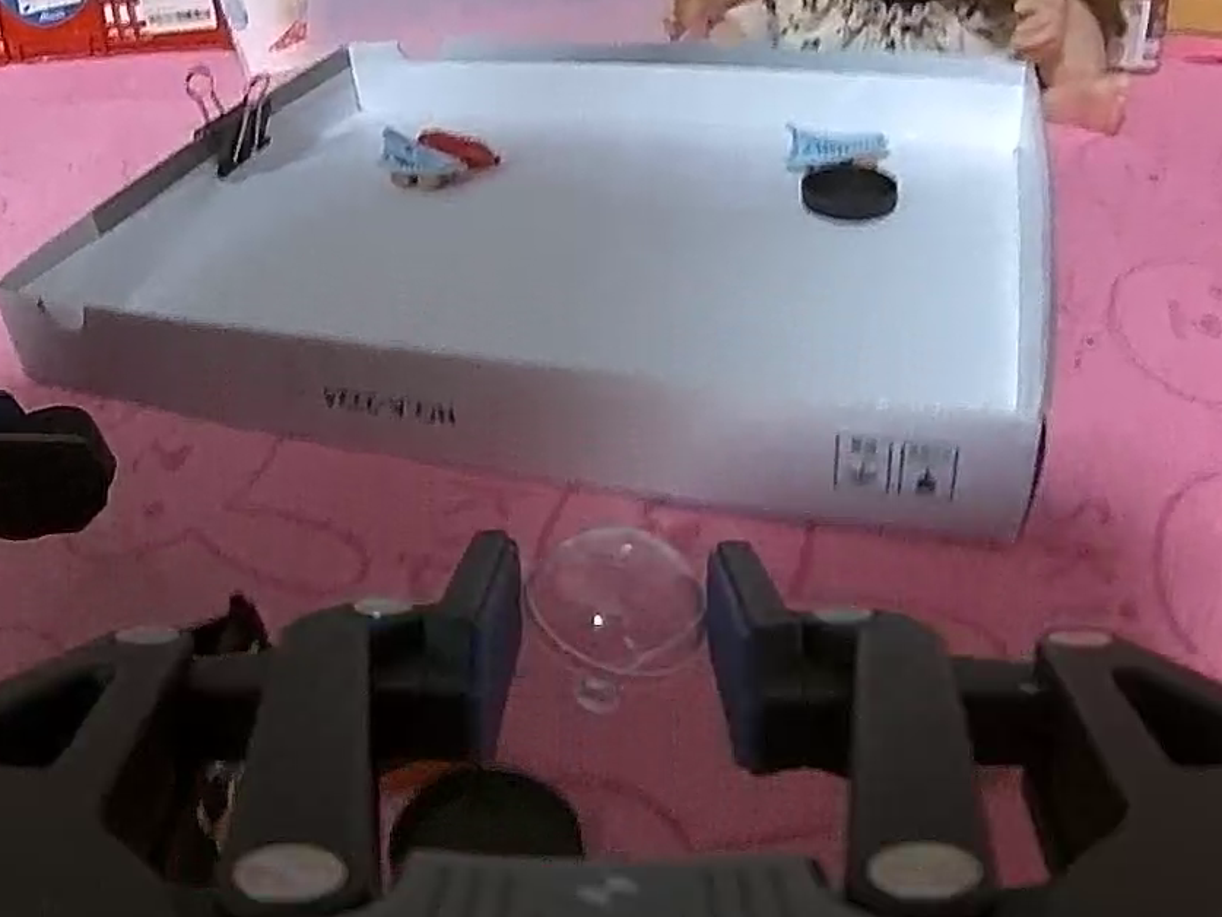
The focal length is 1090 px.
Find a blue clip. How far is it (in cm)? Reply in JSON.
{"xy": [813, 149], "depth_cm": 38.8}
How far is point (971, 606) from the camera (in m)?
0.214
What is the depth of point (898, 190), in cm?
37.3
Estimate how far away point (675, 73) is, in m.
0.436
